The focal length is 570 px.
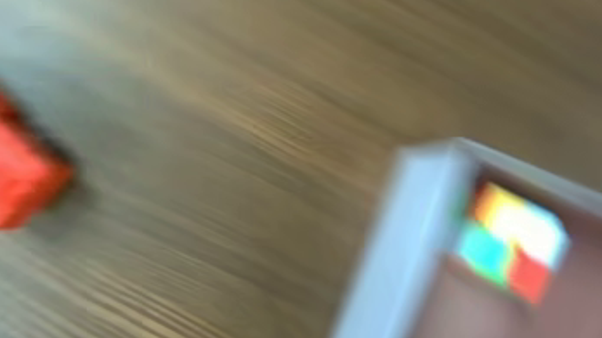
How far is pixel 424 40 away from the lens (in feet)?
1.312

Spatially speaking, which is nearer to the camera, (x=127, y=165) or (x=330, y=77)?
(x=127, y=165)

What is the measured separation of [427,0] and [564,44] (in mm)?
107

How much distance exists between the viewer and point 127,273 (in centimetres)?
35.6

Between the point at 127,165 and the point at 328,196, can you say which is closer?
the point at 127,165

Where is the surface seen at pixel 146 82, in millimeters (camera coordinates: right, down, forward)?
(-101, -57, 362)

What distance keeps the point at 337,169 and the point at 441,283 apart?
0.107 meters

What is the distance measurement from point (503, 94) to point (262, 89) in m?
0.172

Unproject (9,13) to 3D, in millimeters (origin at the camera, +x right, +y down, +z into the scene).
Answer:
(-187, -101, 347)

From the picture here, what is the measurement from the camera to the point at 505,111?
1.345 feet

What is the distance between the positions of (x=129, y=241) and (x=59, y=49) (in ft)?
0.434

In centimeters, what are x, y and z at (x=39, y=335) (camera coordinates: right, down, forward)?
(-16.7, 10.6, 34.5)

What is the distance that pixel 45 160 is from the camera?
29.8 centimetres

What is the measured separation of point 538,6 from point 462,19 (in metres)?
0.059

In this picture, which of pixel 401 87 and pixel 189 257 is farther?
pixel 401 87

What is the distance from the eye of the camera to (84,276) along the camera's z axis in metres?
0.351

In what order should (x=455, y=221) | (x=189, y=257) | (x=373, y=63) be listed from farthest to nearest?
(x=373, y=63) → (x=189, y=257) → (x=455, y=221)

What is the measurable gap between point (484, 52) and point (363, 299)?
0.631 ft

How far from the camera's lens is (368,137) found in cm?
39.0

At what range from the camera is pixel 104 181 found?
0.355 metres

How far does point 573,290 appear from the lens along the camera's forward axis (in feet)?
1.359

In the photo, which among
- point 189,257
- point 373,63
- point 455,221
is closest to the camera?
point 455,221

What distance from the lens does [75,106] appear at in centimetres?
35.3
